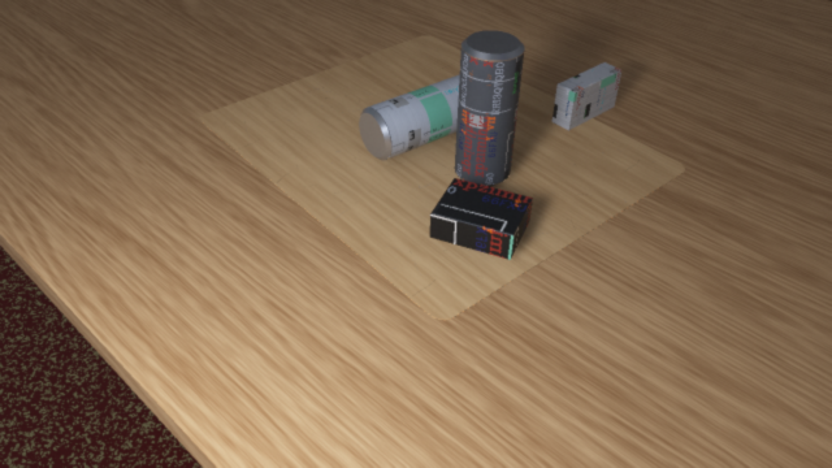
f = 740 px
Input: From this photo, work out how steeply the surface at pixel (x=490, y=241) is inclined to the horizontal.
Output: 90°.
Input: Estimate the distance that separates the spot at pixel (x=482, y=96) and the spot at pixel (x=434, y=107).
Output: 9.4 centimetres.
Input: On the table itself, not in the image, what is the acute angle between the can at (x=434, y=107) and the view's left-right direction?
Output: 37°.
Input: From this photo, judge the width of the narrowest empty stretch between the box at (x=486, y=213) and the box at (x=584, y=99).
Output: 16.2 centimetres.
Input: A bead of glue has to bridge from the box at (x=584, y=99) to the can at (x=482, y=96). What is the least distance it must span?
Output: 9.5 centimetres.
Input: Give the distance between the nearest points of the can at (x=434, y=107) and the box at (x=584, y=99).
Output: 6.5 centimetres.
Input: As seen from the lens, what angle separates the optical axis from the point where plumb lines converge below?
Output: 50°.
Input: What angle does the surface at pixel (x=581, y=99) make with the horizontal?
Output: 90°.
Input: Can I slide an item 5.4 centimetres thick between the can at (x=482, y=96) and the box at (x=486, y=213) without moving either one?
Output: No.
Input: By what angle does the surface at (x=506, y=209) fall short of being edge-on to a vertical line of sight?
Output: 90°.
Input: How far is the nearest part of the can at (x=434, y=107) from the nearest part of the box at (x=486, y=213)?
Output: 7.3 centimetres.
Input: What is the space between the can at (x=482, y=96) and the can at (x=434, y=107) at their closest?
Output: 2.8 centimetres.
